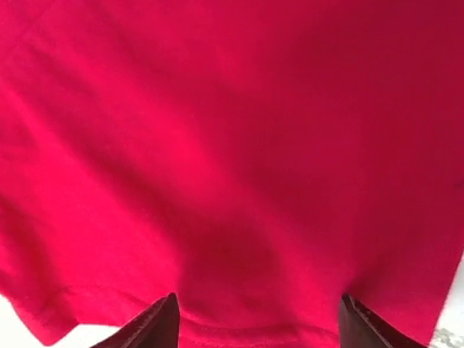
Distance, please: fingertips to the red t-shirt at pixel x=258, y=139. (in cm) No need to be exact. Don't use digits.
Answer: Five centimetres.
